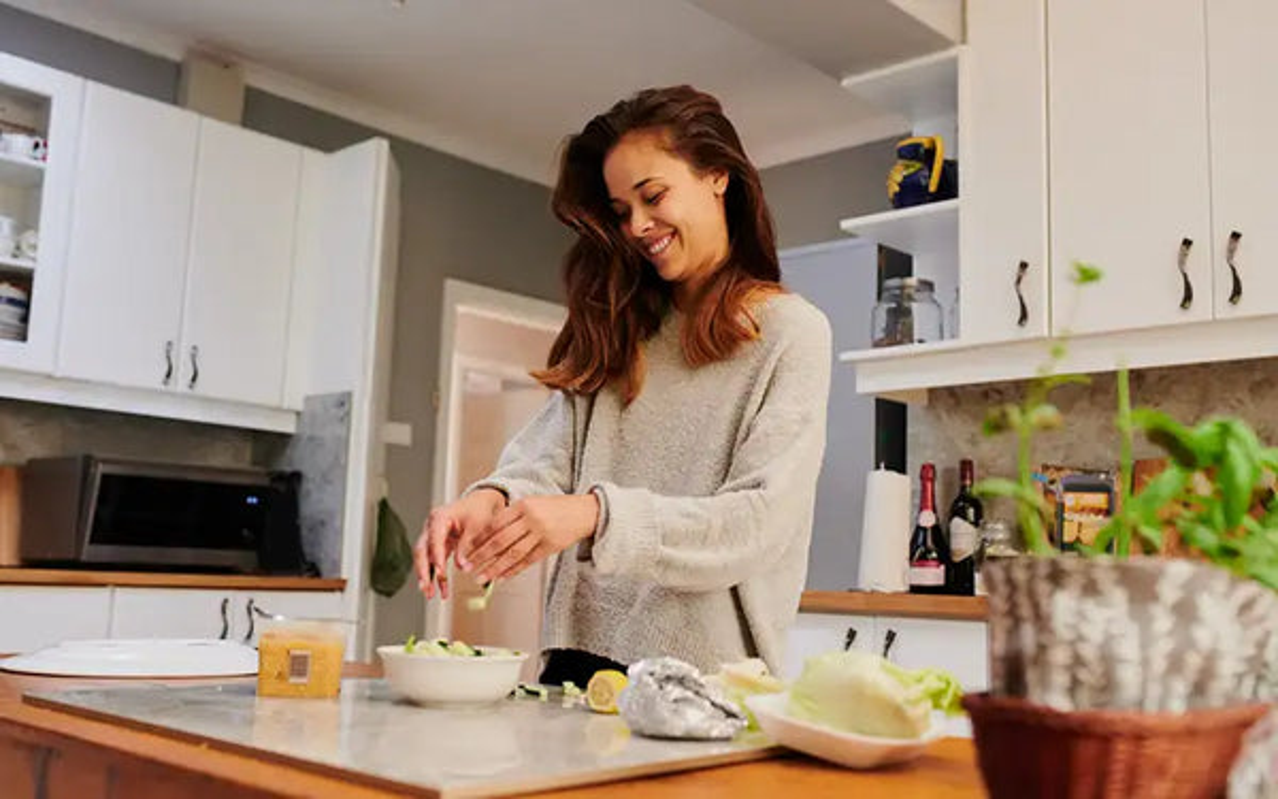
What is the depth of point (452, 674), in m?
1.051
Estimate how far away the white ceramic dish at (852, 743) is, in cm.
82.4
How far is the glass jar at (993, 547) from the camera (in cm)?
309.6
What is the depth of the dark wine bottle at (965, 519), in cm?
315.4
